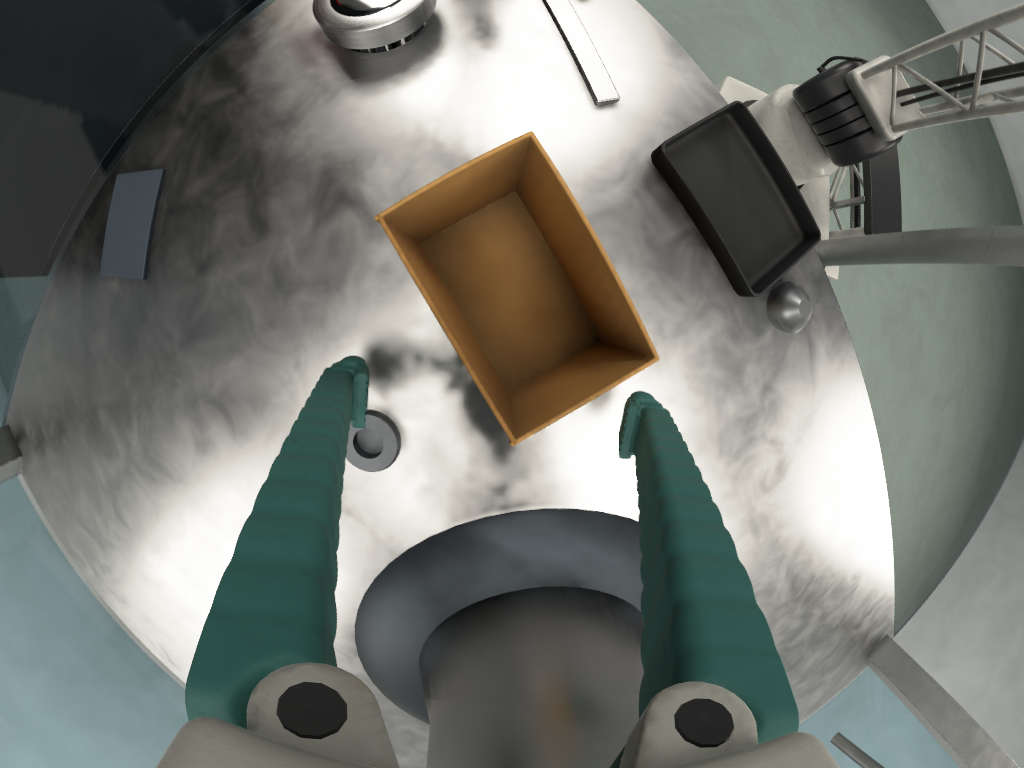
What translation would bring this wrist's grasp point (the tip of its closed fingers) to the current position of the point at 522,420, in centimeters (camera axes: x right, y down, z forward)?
(1.8, 0.8, -5.0)

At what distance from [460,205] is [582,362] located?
0.146m

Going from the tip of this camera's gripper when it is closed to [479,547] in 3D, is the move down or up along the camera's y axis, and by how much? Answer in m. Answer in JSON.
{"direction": "down", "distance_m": 0.138}

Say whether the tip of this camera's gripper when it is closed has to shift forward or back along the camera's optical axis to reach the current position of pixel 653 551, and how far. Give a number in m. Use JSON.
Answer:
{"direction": "back", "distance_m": 0.183}

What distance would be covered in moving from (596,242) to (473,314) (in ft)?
0.467

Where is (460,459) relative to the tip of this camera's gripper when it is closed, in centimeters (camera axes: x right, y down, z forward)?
(-3.4, 5.2, 5.1)

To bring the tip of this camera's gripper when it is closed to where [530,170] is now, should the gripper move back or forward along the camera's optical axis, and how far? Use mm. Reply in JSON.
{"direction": "back", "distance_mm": 67}

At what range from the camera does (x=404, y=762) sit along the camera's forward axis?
1.504ft

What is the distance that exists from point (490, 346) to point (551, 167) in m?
0.164

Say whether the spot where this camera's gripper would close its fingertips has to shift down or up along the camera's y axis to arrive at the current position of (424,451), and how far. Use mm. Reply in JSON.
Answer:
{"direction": "down", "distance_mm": 45}

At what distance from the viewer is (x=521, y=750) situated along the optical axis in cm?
20.3

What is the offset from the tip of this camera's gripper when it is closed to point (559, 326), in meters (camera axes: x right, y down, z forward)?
(0.051, -0.062, 0.030)

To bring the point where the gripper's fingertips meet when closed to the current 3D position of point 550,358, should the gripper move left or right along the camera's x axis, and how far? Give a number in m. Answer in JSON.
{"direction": "right", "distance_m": 0.044}

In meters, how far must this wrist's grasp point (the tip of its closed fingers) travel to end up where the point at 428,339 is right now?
0.082

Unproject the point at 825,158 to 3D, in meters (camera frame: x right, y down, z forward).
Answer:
(0.524, -0.377, 0.461)

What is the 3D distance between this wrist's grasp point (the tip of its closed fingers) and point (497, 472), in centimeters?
8.5

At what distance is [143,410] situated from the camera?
32.2cm

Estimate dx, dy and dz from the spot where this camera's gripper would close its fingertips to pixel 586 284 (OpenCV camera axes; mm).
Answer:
(65, -85, -24)

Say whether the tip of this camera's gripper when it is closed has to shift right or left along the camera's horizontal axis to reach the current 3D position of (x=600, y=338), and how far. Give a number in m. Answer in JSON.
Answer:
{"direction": "right", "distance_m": 0.086}

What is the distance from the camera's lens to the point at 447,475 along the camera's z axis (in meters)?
0.355
